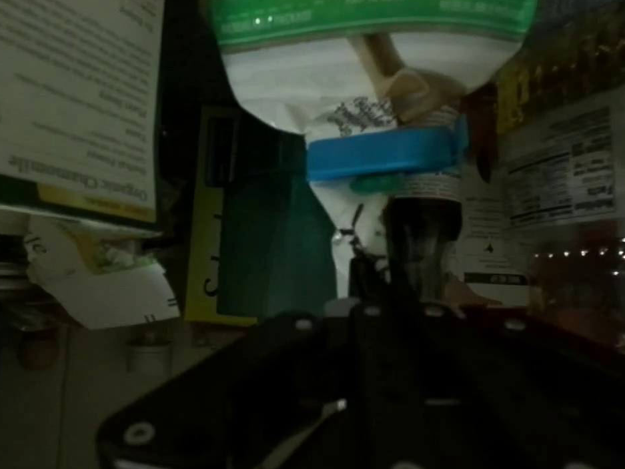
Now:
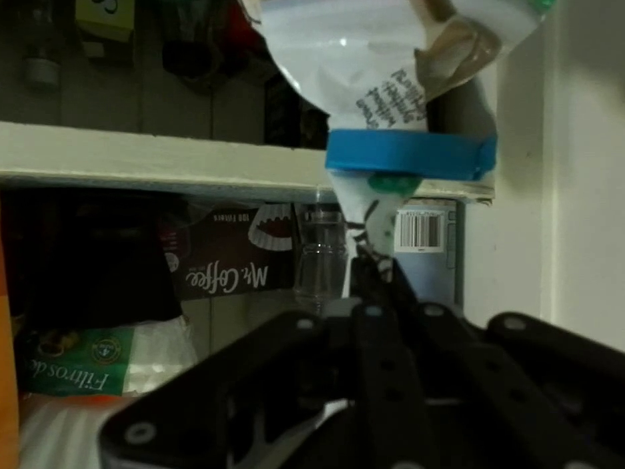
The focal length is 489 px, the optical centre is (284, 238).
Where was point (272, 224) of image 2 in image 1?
out of view
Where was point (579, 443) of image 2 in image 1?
on the gripper
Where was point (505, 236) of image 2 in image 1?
out of view
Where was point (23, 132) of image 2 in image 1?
out of view
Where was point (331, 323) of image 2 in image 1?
on the gripper
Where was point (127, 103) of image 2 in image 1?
hidden
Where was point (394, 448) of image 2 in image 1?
on the gripper
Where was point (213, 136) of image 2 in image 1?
hidden
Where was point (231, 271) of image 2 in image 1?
out of view
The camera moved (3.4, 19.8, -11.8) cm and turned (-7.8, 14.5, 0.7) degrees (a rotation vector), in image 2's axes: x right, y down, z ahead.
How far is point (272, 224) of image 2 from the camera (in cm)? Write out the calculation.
Match in image 1: out of view, so can't triangulate
Estimated depth: about 45.7 cm
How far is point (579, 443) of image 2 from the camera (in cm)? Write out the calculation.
Match in image 1: it moves with the camera, so can't triangulate
Estimated depth: about 7.4 cm
